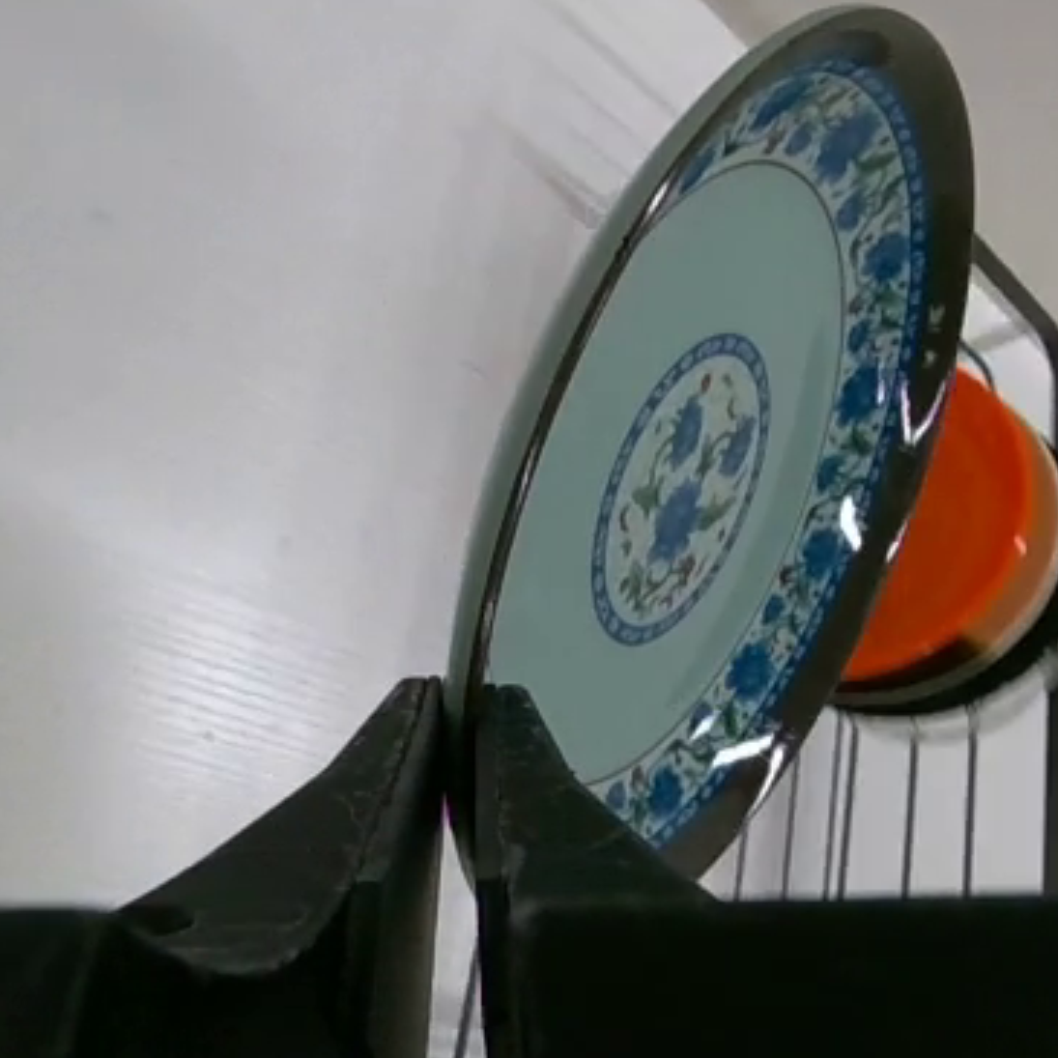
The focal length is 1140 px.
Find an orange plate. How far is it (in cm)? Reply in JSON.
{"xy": [960, 552], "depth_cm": 42.2}
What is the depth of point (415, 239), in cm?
43.1
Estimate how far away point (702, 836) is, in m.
0.193
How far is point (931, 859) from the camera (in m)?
0.612
